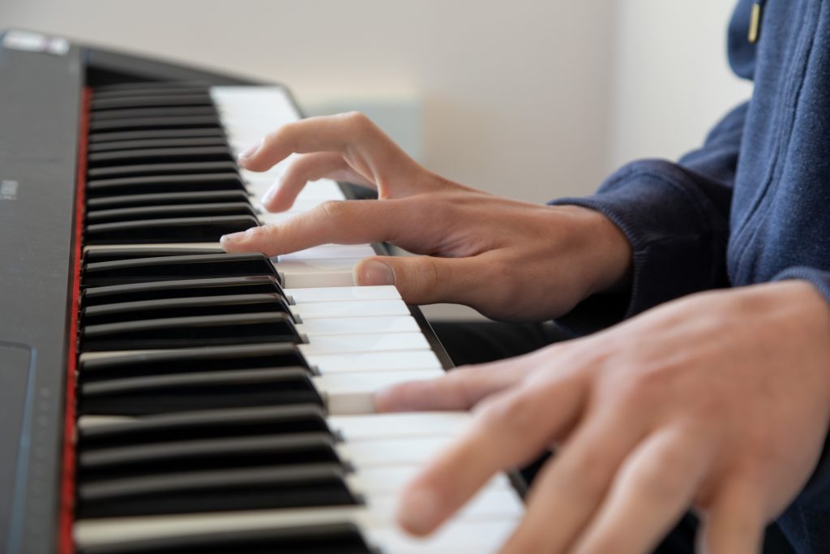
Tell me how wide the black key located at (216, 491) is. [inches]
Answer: 0.5 inches
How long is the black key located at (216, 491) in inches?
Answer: 3.5 inches
